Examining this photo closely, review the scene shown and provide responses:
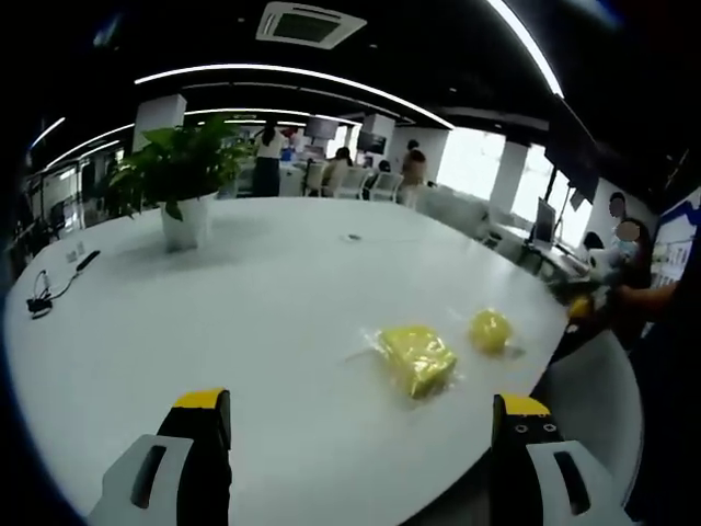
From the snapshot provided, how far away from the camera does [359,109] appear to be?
4.585 m

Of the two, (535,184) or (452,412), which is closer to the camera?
(452,412)

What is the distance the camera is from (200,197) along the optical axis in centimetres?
39.3

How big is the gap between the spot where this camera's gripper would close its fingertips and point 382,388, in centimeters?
15.8

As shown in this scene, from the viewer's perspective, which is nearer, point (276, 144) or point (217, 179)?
point (217, 179)

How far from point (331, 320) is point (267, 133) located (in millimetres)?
2549

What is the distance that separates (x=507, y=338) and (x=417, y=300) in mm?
190

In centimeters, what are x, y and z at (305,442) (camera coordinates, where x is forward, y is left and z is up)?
(18.3, 5.5, -15.4)

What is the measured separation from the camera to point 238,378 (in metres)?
0.224

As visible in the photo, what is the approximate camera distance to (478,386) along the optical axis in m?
0.280

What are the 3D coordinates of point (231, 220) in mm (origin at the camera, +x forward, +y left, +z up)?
(634, 413, 199)

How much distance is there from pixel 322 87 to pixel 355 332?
5092 millimetres

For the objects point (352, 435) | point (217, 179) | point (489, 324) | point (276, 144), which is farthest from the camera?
point (276, 144)

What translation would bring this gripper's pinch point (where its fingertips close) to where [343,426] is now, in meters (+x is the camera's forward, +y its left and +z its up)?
(0.083, 0.017, -0.098)

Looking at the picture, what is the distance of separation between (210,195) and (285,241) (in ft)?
0.748

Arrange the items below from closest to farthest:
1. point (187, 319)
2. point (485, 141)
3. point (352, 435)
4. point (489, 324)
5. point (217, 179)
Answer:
point (352, 435) → point (187, 319) → point (489, 324) → point (217, 179) → point (485, 141)

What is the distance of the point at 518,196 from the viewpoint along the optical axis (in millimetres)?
3325

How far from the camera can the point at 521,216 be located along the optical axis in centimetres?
335.1

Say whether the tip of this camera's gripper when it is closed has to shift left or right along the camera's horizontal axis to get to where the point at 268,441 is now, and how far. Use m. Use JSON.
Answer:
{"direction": "left", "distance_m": 0.087}

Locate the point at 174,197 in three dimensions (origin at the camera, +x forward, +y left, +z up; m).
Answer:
(0.346, 0.396, 0.182)

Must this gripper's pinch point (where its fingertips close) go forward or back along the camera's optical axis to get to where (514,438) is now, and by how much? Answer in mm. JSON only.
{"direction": "back", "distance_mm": 70}

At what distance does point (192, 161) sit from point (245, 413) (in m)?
0.467

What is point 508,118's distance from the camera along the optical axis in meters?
2.505

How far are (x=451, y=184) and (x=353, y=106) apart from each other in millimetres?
3120

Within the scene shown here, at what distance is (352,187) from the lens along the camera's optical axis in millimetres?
2664

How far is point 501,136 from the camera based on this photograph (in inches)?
127.94

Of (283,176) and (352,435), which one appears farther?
(283,176)
